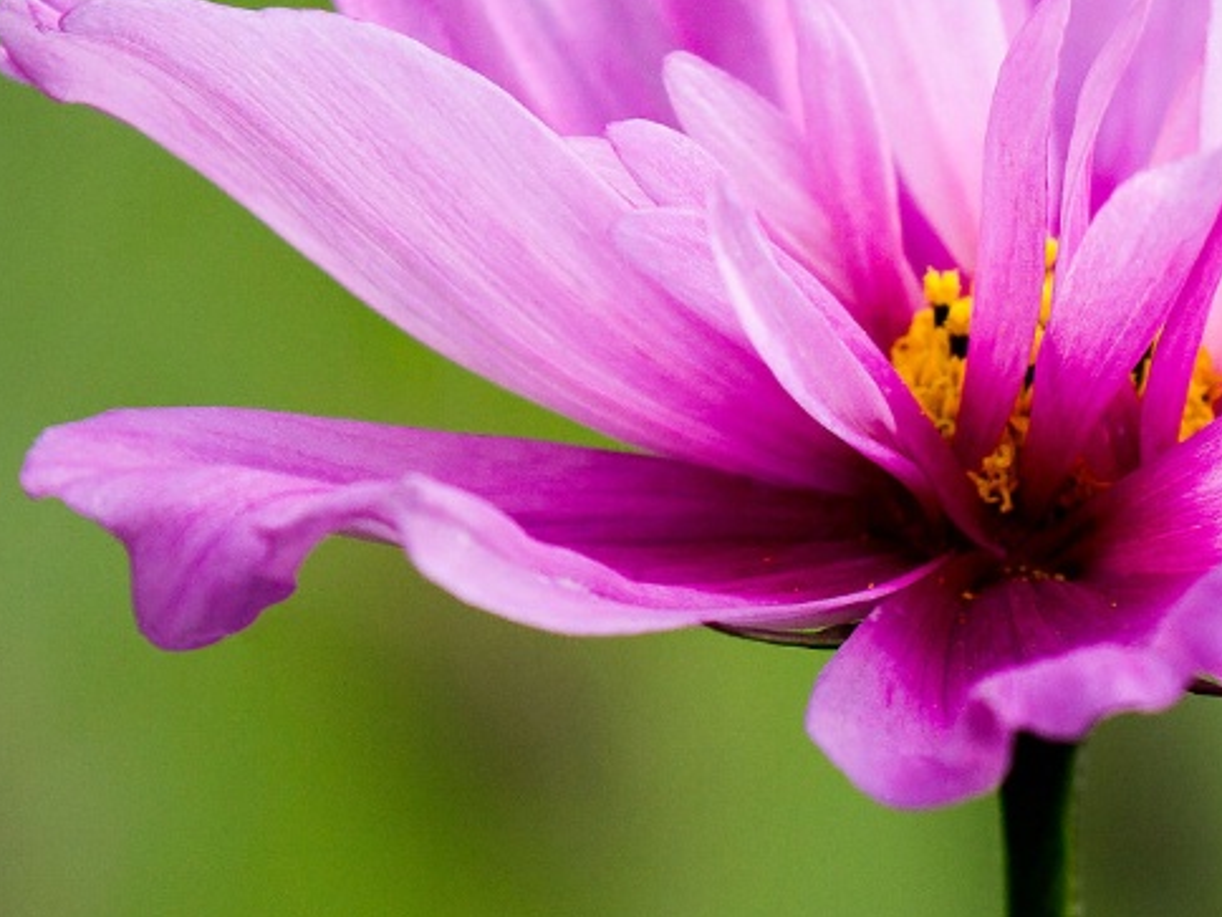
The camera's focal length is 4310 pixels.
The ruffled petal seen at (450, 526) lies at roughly 119 mm from the camera.
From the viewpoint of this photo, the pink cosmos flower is 134 mm away.
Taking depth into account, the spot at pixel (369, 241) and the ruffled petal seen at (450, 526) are 16 mm apart.
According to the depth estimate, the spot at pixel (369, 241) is 132 mm from the camera.
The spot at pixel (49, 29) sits 130 mm from the camera.
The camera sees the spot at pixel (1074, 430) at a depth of 136 mm.
